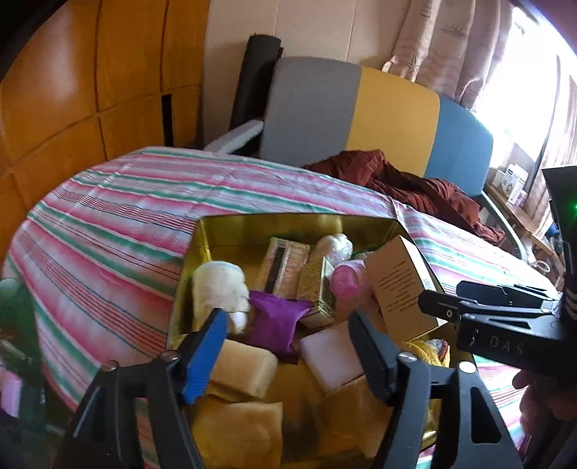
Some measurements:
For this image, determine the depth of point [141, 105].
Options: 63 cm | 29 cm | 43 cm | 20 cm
63 cm
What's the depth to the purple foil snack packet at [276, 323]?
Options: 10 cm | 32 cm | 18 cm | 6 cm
18 cm
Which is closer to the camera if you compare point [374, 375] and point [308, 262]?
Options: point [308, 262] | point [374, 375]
point [374, 375]
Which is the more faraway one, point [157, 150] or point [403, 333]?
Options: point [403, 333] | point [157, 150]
point [157, 150]
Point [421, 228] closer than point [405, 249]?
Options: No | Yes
No
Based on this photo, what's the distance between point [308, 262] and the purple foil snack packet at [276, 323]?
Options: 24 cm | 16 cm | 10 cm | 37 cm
10 cm
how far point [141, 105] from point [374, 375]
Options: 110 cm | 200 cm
110 cm
